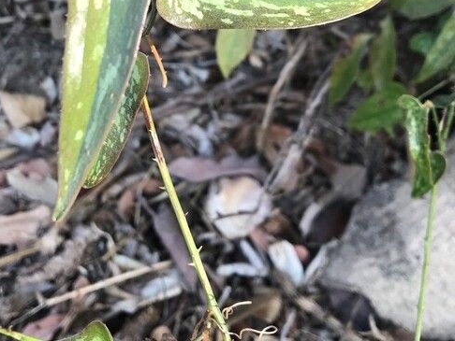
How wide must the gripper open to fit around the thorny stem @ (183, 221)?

0.1in

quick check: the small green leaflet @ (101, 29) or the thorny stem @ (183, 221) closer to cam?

The small green leaflet

